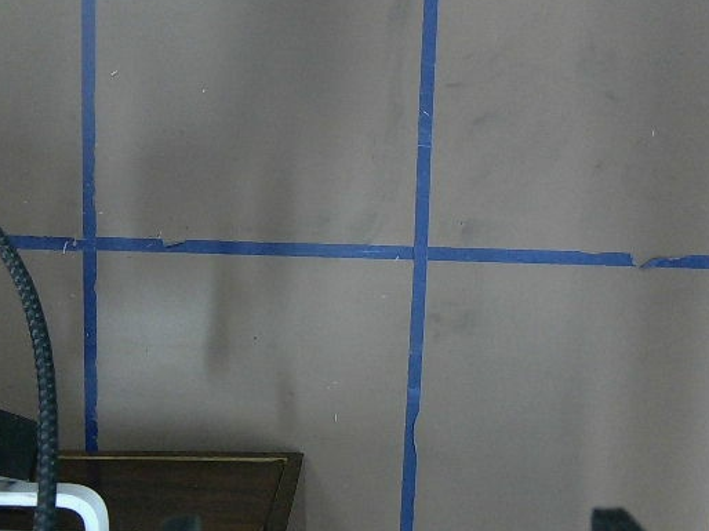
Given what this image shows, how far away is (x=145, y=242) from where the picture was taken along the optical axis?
47.6cm

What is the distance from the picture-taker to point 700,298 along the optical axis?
47.4 centimetres

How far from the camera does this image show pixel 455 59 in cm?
46.4

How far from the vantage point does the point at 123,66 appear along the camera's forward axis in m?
0.466

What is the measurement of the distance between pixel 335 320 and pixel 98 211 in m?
0.193

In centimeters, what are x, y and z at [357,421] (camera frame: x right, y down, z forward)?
(0.3, 11.9, 48.4)

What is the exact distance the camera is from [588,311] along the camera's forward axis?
0.476 meters

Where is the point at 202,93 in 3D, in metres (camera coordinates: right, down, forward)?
(-0.110, -0.124, 0.467)

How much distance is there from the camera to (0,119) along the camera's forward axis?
46.9 centimetres

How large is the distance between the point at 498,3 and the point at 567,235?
0.562ft

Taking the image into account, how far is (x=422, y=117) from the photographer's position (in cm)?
46.7

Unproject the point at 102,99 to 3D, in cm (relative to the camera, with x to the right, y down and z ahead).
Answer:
(-18.3, -12.0, 46.8)

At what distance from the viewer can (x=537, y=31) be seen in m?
0.462

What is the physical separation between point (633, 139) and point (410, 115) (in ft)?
0.527

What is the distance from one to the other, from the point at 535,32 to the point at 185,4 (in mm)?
249

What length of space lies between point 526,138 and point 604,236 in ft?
0.301

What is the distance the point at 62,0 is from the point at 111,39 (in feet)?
0.143

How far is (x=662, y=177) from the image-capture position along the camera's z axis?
46.8 cm
